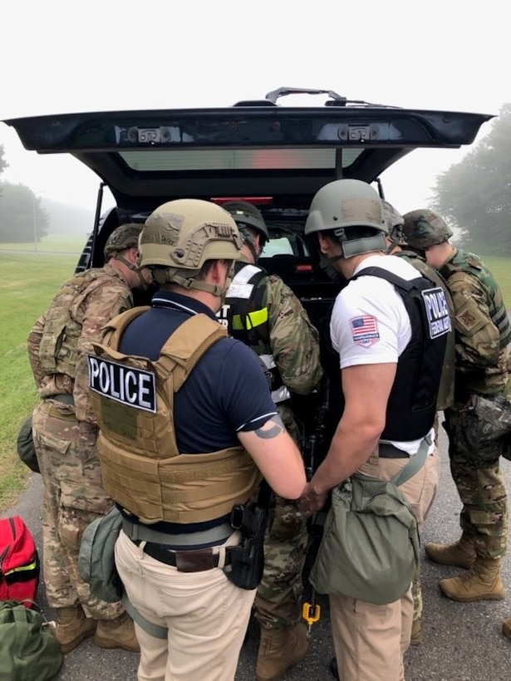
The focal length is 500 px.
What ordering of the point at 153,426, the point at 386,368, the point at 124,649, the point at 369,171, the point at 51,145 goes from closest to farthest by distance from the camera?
the point at 153,426 → the point at 386,368 → the point at 51,145 → the point at 124,649 → the point at 369,171

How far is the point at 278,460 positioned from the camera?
1.36 metres

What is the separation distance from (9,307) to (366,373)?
12.4 meters

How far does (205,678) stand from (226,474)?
2.13 feet

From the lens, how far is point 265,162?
104 inches

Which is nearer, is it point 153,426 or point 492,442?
point 153,426

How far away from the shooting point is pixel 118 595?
173cm

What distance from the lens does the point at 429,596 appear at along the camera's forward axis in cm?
276

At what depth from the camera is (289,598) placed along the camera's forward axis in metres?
2.33

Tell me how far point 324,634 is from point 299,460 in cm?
155

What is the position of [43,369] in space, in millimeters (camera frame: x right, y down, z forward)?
(-1032, 144, 2451)

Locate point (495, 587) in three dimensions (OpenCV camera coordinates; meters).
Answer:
(1.29, 1.33, 2.71)

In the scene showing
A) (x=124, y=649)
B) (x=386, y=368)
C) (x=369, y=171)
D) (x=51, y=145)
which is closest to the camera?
(x=386, y=368)

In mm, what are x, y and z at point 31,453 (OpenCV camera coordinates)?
(-1346, 680, 3020)

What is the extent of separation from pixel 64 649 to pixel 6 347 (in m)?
7.46

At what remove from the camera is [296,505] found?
2309mm

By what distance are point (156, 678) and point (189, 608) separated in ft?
1.35

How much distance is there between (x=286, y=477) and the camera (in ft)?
4.56

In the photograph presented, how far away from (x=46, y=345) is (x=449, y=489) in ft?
10.4

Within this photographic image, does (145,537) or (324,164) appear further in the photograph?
(324,164)

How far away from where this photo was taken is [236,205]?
2365 mm

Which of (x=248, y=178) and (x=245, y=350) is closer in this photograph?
(x=245, y=350)

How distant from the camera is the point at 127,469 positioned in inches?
56.5
